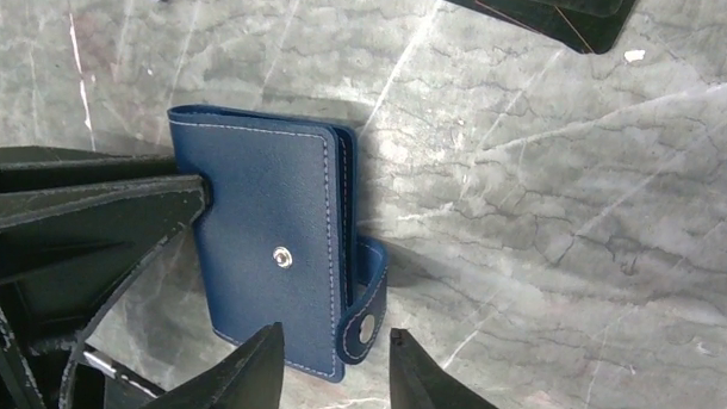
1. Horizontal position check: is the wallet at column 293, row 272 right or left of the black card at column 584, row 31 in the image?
Left
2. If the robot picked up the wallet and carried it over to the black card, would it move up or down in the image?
Up
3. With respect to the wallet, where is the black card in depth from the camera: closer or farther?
Closer
